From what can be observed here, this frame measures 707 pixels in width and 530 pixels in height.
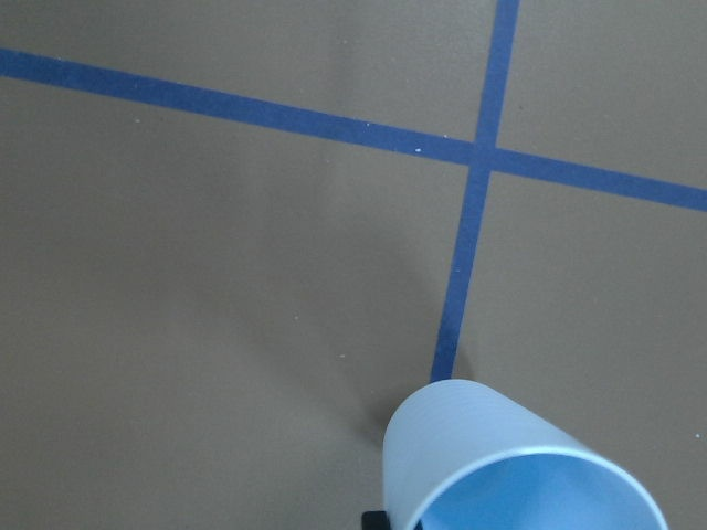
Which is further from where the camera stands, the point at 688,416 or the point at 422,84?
the point at 688,416

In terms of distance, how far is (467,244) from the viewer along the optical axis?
8.85 inches

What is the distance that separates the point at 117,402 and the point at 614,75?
10.03 inches

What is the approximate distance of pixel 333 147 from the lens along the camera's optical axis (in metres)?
0.21

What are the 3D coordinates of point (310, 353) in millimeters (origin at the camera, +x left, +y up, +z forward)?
(18, -37, 220)

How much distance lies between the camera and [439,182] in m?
0.22

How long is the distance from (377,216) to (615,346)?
13.1cm

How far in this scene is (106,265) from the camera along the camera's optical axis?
7.99 inches

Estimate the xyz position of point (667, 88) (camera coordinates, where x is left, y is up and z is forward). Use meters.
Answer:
(-0.142, 0.081, 0.230)

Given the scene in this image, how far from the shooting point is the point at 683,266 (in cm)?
24.3

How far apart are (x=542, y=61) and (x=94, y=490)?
0.26 meters

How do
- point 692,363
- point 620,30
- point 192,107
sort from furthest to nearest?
point 692,363, point 620,30, point 192,107

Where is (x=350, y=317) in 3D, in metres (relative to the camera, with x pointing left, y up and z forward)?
(0.001, -0.022, 0.221)

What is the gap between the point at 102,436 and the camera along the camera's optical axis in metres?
0.21

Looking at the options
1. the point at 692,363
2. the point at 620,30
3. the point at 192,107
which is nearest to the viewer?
the point at 192,107

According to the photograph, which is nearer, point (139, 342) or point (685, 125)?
point (139, 342)

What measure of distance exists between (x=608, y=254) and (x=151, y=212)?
0.657 feet

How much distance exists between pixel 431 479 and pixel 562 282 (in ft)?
0.42

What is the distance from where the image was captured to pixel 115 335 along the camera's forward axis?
20.7 cm

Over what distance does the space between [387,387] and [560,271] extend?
9.5 cm

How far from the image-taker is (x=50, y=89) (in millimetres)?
192

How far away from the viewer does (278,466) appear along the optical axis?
0.22 m
